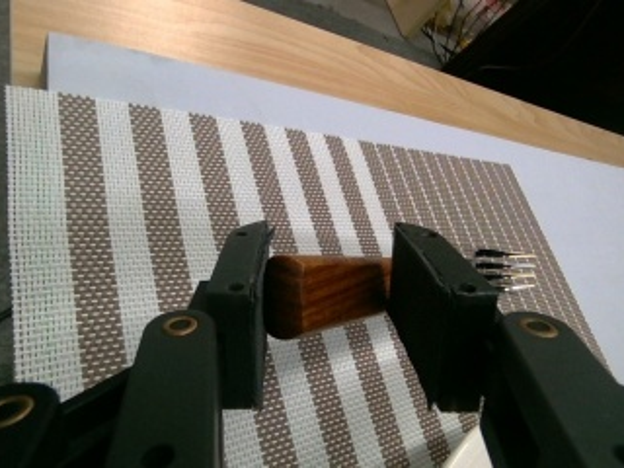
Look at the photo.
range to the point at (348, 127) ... 9 inches
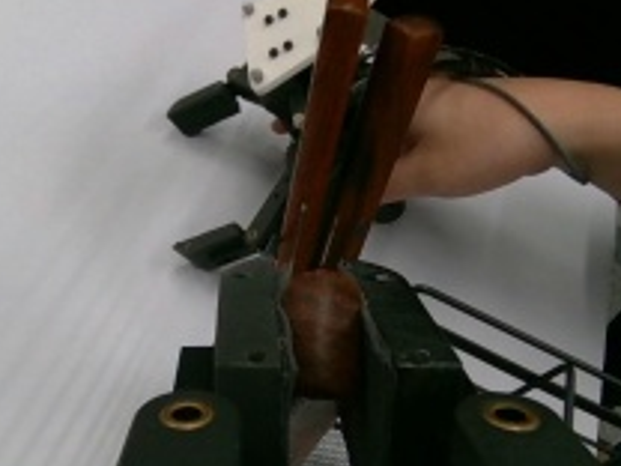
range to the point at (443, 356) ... 3 inches
